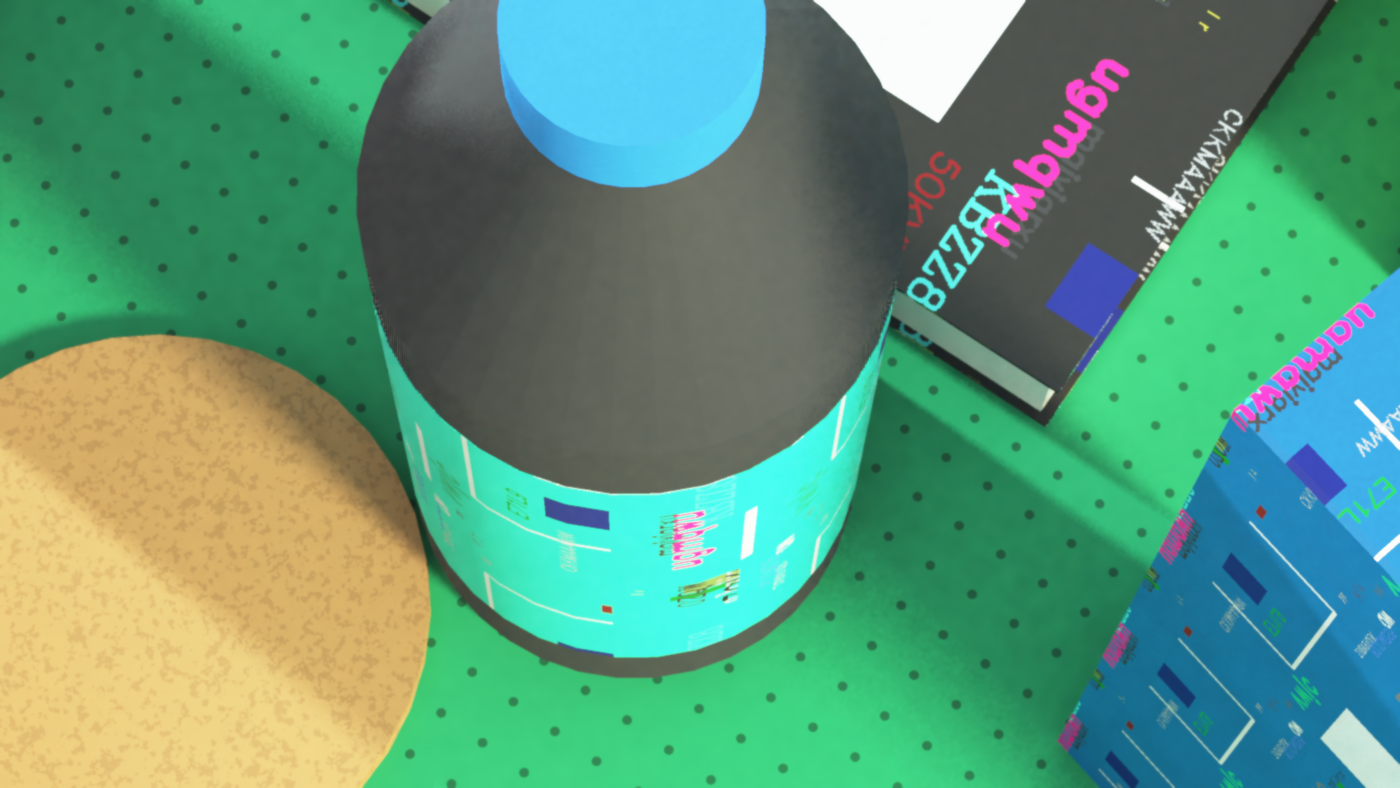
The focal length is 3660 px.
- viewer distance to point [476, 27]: 44.8 cm.
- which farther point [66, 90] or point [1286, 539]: Point [66, 90].
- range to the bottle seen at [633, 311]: 43.5 cm.
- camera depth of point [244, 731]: 56.2 cm.
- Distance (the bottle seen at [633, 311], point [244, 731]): 15.4 cm.
